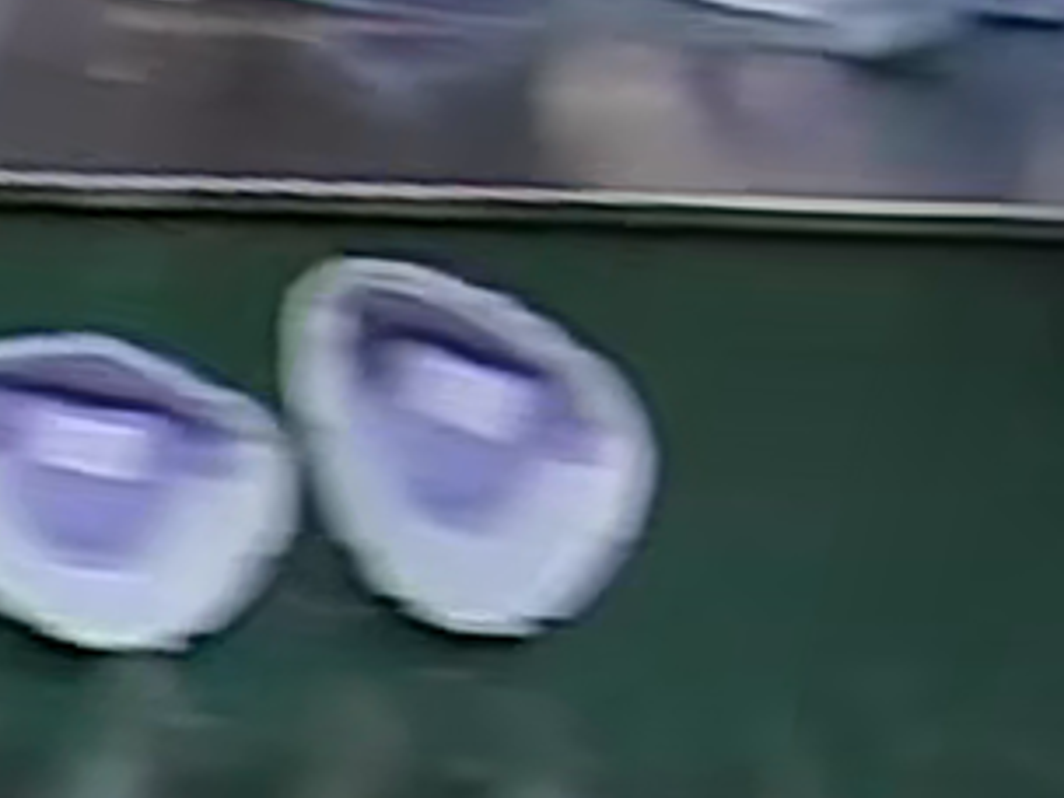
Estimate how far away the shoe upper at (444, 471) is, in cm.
100.0
